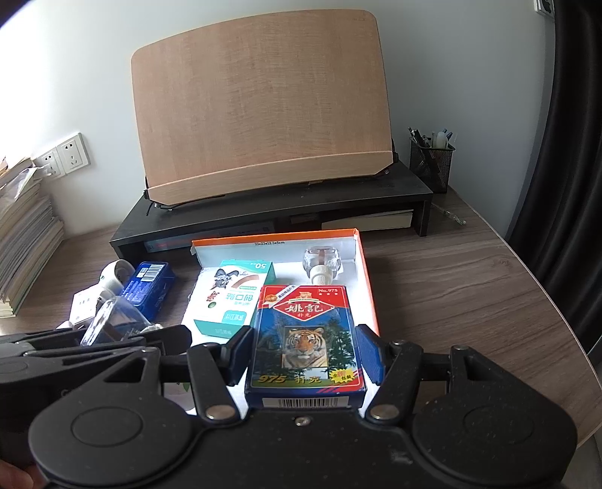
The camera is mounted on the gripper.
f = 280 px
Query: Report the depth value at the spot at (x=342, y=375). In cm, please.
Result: 11.5 cm
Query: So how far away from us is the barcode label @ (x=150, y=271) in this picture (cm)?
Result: 36.6 cm
